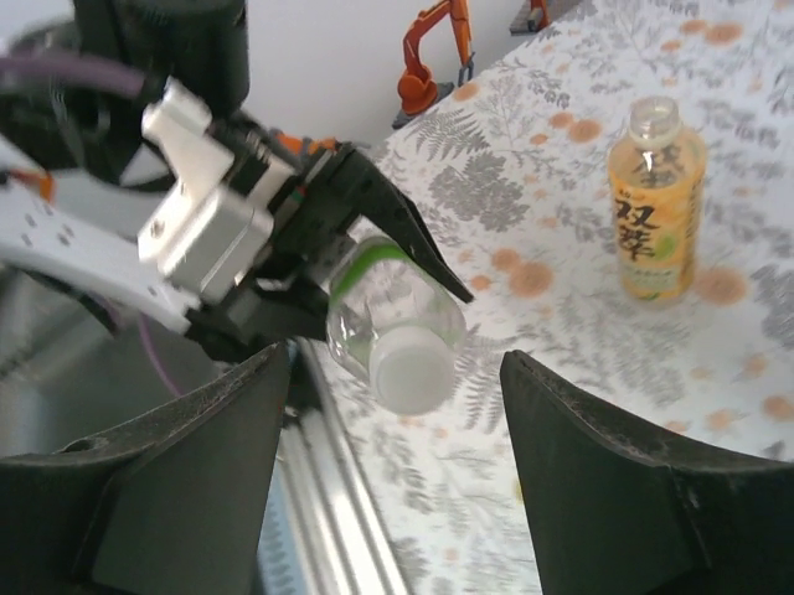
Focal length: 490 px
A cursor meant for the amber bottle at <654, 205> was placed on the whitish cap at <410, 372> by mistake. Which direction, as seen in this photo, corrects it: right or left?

right

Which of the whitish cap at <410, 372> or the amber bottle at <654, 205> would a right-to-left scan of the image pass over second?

the whitish cap

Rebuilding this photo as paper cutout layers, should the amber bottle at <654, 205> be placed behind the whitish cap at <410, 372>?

yes

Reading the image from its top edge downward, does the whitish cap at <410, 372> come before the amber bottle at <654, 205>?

no

